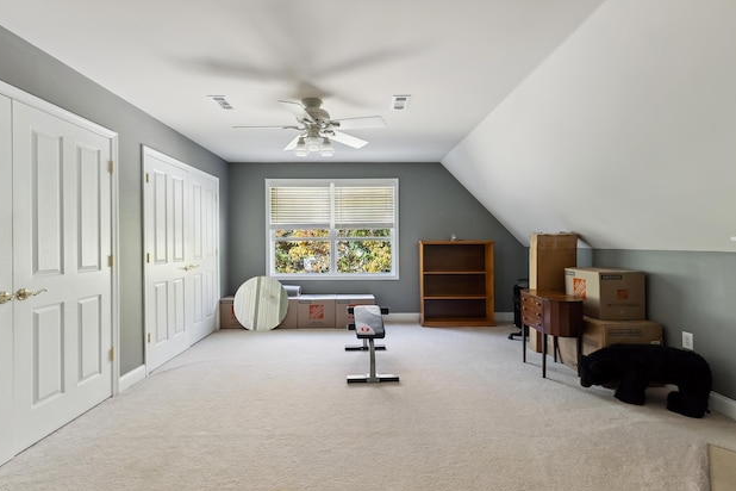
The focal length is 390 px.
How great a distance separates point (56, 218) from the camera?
2.60 meters

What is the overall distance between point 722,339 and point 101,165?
482 cm

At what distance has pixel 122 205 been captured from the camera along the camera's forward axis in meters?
3.34

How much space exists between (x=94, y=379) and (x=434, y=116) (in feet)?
12.0

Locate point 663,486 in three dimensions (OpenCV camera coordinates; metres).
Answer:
(1.50, 1.22, 2.03)

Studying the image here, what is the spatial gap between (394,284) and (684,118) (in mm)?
4363

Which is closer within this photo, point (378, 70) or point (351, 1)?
point (351, 1)

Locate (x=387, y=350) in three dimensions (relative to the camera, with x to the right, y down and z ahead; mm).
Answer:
(221, 1194, 4481)

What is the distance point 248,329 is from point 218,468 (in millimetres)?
3495

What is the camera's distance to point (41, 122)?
2469 mm

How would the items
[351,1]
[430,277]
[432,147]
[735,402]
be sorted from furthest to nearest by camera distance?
[430,277] → [432,147] → [735,402] → [351,1]

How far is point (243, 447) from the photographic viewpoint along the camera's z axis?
7.82 ft

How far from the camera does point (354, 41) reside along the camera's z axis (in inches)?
95.1

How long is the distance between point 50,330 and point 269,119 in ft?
8.28

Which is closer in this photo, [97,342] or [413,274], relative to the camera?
[97,342]

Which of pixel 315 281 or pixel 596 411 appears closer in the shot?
pixel 596 411

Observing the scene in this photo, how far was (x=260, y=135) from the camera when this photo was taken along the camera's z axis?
14.7 ft

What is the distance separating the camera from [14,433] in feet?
7.47

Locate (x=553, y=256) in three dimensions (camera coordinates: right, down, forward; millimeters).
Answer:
(2016, 123, 4327)

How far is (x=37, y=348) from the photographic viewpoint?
243 cm

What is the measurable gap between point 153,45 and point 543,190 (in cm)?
374

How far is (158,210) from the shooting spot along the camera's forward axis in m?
3.93

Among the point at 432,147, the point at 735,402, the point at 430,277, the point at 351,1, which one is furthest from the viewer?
the point at 430,277
